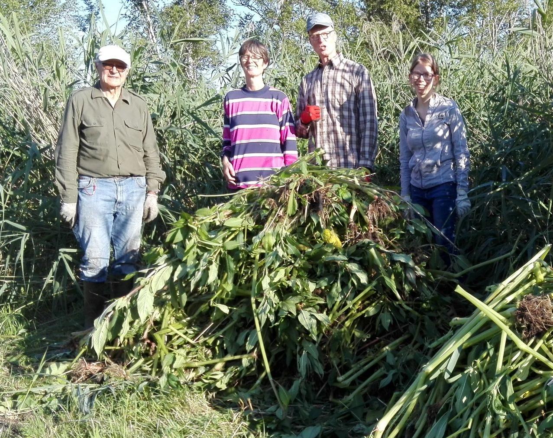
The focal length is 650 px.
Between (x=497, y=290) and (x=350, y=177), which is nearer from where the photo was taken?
(x=497, y=290)

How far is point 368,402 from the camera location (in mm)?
2785

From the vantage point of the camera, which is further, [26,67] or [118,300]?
[26,67]

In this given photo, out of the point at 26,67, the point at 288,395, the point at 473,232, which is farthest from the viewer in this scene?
the point at 26,67

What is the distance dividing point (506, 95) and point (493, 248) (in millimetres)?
1290

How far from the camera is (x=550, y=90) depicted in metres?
4.00

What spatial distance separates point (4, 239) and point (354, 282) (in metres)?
2.87

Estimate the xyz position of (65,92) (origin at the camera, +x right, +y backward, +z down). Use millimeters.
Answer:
(-1492, -4605, -894)

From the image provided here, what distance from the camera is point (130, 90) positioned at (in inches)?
165

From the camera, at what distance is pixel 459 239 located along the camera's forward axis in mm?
3801

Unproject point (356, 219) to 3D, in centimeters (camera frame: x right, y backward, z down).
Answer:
(39, -316, 0)

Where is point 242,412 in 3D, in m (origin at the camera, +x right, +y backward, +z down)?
(-0.15, -2.80, 0.83)

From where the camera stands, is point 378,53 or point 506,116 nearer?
point 506,116

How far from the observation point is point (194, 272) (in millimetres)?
3008

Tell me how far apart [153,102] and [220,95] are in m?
0.49

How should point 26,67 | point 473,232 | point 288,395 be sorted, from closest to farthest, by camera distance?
1. point 288,395
2. point 473,232
3. point 26,67

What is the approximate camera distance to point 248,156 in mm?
3789

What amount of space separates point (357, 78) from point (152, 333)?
6.34 ft

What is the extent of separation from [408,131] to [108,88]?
1779 millimetres

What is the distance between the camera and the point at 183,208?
4562 mm

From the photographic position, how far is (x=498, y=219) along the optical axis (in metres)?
3.77

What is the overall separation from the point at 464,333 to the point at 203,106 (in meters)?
2.89

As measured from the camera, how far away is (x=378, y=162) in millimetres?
4922
